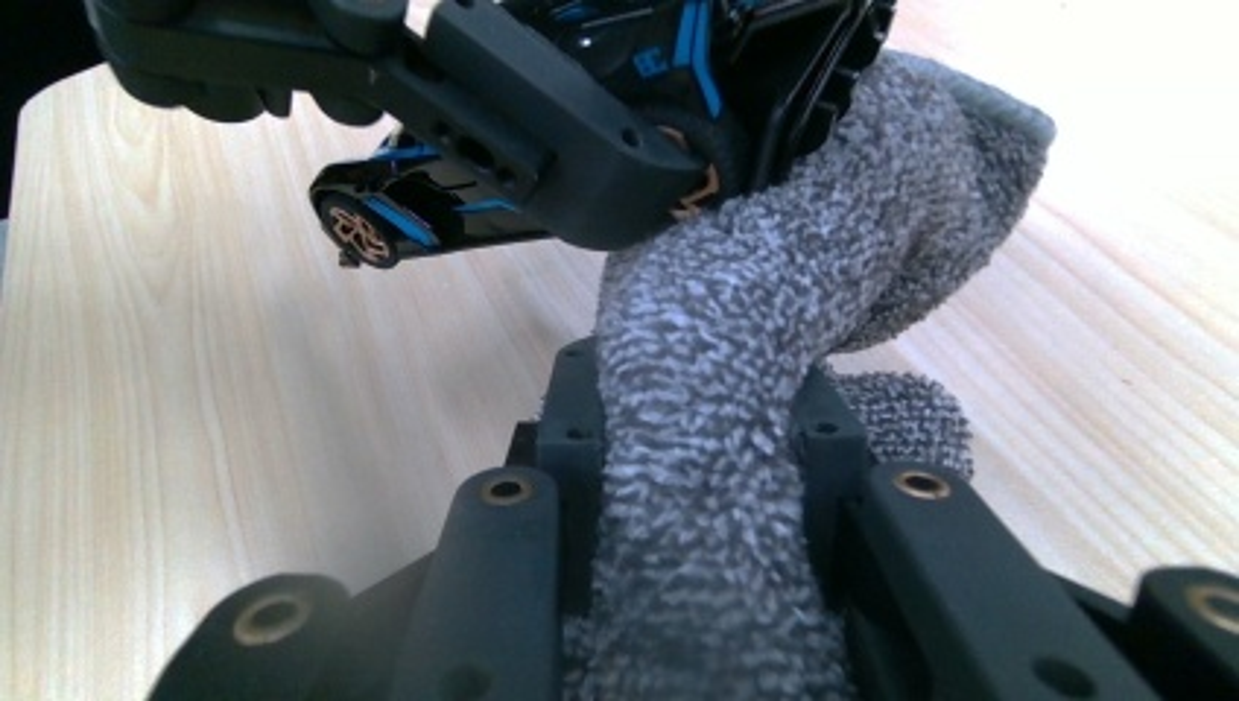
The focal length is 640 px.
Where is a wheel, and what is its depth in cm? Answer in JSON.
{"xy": [363, 235], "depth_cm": 14.3}
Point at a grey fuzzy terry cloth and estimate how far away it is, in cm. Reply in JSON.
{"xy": [799, 273], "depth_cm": 8.0}
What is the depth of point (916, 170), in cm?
9.3
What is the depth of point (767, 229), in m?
0.08
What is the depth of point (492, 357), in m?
0.22
